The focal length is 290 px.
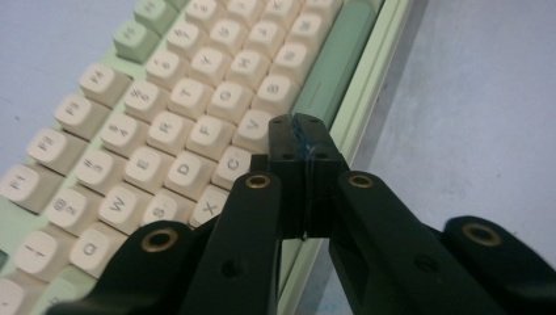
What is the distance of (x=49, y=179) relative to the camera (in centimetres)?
12.3

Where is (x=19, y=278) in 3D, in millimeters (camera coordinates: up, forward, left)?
(-46, 107, 98)

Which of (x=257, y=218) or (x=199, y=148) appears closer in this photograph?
(x=257, y=218)

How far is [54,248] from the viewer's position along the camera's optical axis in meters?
0.11

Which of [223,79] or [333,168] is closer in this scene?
[333,168]

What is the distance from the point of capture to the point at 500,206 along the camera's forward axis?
116mm

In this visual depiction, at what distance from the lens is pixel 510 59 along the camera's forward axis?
14.0 cm

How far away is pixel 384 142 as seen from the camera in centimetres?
13.6

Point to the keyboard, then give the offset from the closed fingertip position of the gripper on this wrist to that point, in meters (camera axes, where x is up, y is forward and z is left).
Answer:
[164, 118], offset (0.013, 0.019, 0.055)

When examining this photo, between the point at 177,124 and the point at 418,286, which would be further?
the point at 177,124

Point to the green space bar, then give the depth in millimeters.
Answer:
(331, 70), 124 millimeters

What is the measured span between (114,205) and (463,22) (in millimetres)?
195

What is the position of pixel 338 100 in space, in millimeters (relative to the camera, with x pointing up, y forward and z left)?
(25, 125, -27)

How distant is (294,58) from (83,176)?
0.341 ft

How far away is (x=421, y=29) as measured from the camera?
0.16 metres

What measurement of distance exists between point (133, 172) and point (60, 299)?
0.05m

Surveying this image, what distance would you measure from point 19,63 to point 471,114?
306 millimetres

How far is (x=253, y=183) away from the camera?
0.08 m

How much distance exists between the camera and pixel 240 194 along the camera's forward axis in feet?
0.23
